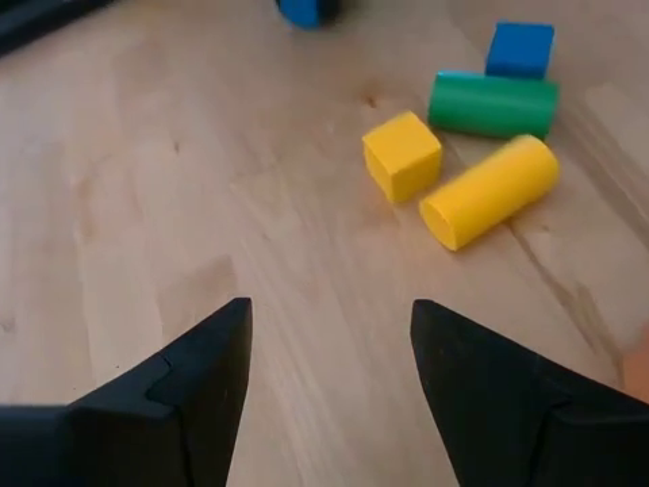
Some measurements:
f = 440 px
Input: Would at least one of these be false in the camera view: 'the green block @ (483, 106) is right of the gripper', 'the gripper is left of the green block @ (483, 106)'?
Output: no
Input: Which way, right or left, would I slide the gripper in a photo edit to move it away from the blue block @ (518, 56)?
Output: left
